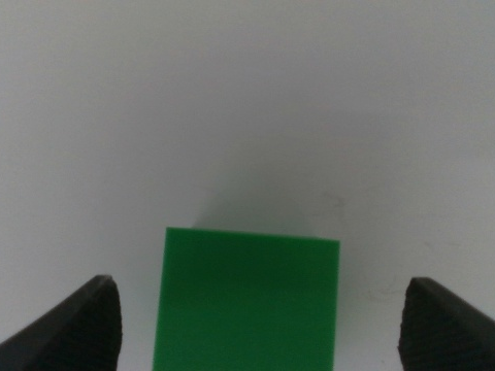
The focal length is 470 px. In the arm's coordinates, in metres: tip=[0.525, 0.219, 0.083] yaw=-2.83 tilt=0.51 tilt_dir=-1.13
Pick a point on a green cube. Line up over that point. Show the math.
Green cube: pixel (250, 299)
Spot straight below the gripper: (263, 300)
Error right in the picture: about -0.004 m
Error up in the picture: about 0.000 m
Picture right, in the arm's axes = (cos(yaw), sin(yaw)) = (cos(-2.83), sin(-2.83)) = (-0.952, -0.307)
Picture up, in the arm's axes = (-sin(yaw), cos(yaw)) = (0.307, -0.952)
Move = error right * picture right + error up * picture up = -0.004 * (-0.952, -0.307) + 0.000 * (0.307, -0.952) = (0.004, 0.001) m
Goal = tip + move = (0.525, 0.219) + (0.004, 0.001) = (0.529, 0.220) m
Length of the move = sqrt(0.004^2 + 0.001^2) = 0.004 m
Lined up already (within 0.02 m)? 0.004 < 0.02, so yes
